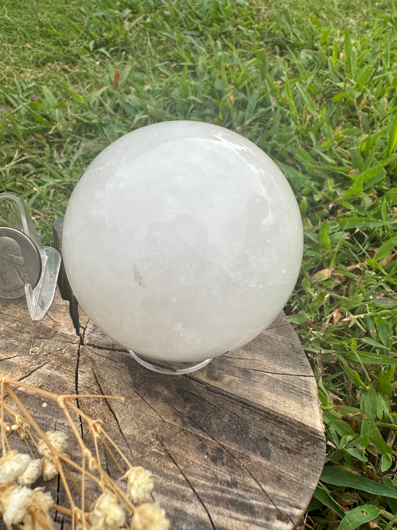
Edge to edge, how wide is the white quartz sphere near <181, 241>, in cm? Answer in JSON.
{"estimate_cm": 8}
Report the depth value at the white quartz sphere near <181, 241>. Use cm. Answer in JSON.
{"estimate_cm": 20}
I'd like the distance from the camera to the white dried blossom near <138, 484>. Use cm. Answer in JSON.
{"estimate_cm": 17}
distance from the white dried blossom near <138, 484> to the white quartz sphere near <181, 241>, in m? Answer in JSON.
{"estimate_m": 0.07}
